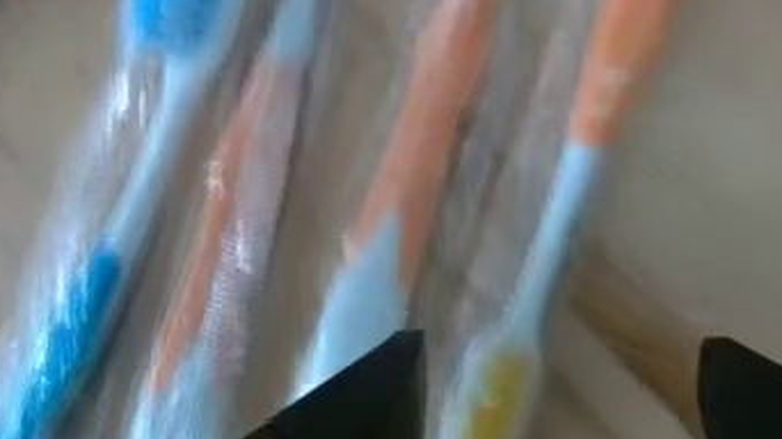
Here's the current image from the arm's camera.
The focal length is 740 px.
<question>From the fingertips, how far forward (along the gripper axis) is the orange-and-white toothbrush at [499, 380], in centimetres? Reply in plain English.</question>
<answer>Roughly 1.8 cm ahead of the tips.</answer>
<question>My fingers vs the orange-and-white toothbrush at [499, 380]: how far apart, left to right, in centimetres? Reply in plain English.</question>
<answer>Probably 1.1 cm to the left.</answer>
